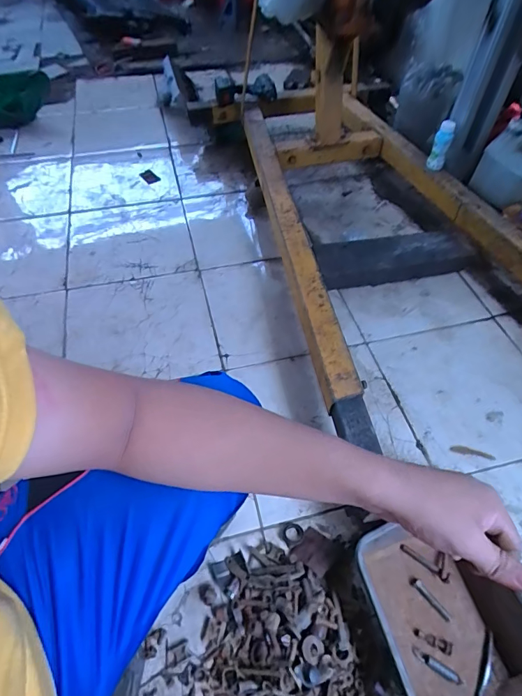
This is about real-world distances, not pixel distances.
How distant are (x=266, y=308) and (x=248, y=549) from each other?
66.8cm

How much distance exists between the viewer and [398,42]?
1.895 meters

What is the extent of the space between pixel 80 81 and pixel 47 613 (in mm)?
2125

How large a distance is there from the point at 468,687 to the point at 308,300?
787 mm

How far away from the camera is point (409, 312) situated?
1.193 metres

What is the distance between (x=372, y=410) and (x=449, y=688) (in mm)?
522

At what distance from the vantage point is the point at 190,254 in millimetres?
1303

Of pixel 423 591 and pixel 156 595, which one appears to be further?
pixel 423 591

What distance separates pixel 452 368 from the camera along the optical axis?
1.075m

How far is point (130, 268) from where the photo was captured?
1244 mm

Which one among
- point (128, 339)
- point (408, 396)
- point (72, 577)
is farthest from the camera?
point (128, 339)

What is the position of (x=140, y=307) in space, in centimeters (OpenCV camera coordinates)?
(-34.6, -11.5, 117.2)

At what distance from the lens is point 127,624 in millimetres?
416

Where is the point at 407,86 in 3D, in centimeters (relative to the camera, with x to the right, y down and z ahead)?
(57.4, -102.9, 160.2)

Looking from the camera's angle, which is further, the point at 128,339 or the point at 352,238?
the point at 352,238

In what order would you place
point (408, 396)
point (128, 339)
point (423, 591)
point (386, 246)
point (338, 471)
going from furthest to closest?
point (386, 246) > point (128, 339) > point (408, 396) > point (423, 591) > point (338, 471)

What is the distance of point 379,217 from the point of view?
4.802ft

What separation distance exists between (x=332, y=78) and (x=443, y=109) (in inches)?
17.89

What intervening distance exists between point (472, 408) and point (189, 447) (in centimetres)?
86.6

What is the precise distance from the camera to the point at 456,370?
1069 millimetres

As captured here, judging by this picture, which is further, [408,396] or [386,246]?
[386,246]

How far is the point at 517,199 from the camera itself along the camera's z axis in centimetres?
126.2

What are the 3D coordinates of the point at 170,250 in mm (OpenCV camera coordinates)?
(-286, -308, 1292)
